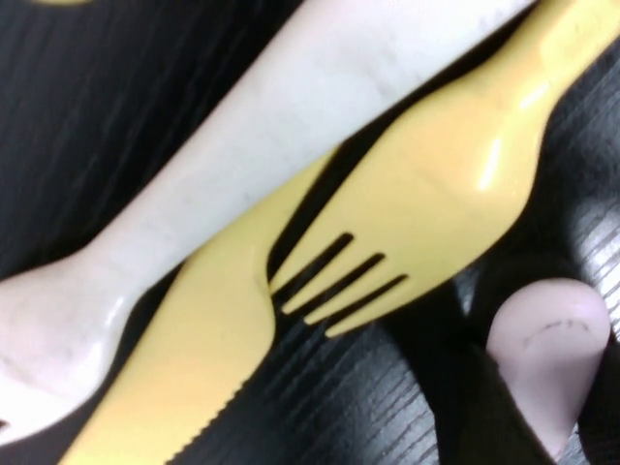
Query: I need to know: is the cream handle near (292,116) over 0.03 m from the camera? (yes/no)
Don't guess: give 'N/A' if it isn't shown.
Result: yes
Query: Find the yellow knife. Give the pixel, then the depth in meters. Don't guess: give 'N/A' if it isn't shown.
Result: (195,359), 0.085 m
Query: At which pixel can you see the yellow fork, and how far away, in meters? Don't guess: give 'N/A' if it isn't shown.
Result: (446,194), 0.072 m
